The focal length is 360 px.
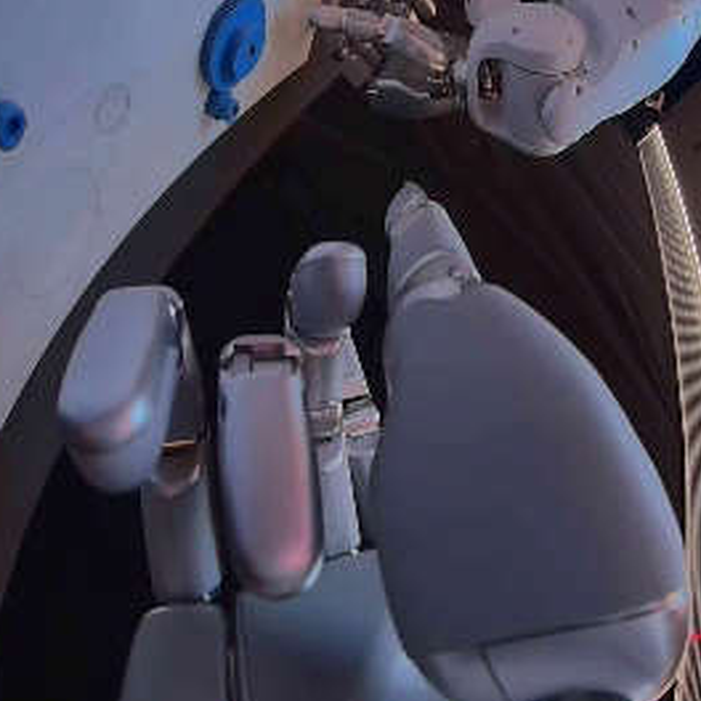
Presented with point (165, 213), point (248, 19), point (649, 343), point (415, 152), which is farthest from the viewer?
point (649, 343)

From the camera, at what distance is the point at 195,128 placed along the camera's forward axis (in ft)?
0.801

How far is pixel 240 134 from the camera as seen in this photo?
0.334 meters

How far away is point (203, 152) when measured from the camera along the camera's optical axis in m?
0.286

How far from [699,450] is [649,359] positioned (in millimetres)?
383

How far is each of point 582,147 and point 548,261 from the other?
3.129 ft

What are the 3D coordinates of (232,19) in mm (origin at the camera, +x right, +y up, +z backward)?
(-83, 165, -188)

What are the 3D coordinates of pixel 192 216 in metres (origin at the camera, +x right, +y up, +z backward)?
(-0.160, 0.104, -0.335)

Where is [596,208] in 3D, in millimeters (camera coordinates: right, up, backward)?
(1023, 487, -1228)

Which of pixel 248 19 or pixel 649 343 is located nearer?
pixel 248 19

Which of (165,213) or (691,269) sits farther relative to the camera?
(691,269)

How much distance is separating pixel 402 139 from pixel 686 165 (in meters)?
2.296

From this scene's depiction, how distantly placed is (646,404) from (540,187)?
0.723 meters

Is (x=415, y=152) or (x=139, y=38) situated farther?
(x=415, y=152)

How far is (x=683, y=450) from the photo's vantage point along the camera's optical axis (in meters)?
1.002

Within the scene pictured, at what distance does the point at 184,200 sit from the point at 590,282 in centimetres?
117.7

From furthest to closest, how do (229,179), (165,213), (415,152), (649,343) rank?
(649,343), (415,152), (229,179), (165,213)

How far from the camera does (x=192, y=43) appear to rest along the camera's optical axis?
185 millimetres

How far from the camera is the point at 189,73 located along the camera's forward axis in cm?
20.0

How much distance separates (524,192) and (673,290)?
1.175 metres

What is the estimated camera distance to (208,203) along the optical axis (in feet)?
1.160

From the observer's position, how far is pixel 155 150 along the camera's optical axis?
214 mm

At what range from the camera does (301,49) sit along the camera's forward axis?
1.068 feet
